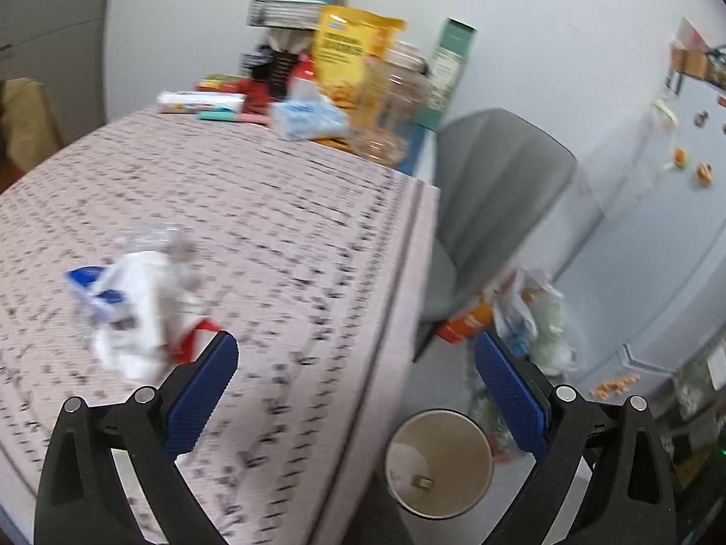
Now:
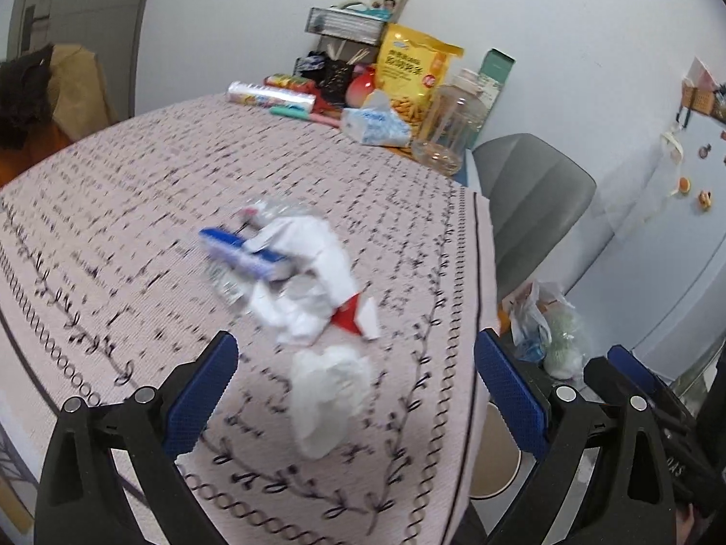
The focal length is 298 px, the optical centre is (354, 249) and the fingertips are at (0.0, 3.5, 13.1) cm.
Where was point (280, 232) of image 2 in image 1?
[116, 273]
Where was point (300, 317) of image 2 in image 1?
[129, 362]
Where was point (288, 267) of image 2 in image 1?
[123, 309]
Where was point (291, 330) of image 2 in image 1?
[123, 374]
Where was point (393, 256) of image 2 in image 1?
[275, 277]
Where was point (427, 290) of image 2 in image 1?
[307, 319]
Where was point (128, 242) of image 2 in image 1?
[37, 281]
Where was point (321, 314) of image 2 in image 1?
[150, 358]
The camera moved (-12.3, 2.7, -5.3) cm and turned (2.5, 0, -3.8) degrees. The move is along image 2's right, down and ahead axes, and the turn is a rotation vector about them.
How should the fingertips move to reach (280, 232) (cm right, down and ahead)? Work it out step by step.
Match in image 1: (116, 273)
Lens distortion: too large to triangulate
Depth ≈ 22.3 cm
Right of the camera = (x − centre x) × depth / focal length = (280 − 354) × 22.3 / 298 = -5.5 cm
Down from the camera = (y − centre y) × depth / focal length = (232 − 249) × 22.3 / 298 = -1.3 cm
Offset = (right, down, depth) − fingertips = (-5.5, -1.3, 22.3) − (0.0, 3.5, 13.1) = (-5.5, -4.8, 9.2) cm
If I closed now, would that point be between the fingertips? no
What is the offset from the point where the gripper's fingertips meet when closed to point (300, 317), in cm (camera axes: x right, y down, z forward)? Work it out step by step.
Match in image 1: (129, 362)
Lens distortion: too large to triangulate
Depth ≈ 20.6 cm
Right of the camera = (x − centre x) × depth / focal length = (300 − 354) × 20.6 / 298 = -3.7 cm
Down from the camera = (y − centre y) × depth / focal length = (317 − 249) × 20.6 / 298 = 4.7 cm
Offset = (right, down, depth) − fingertips = (-3.7, 4.7, 20.6) − (0.0, 3.5, 13.1) = (-3.7, 1.2, 7.5) cm
If I closed now, would that point be between the fingertips? no
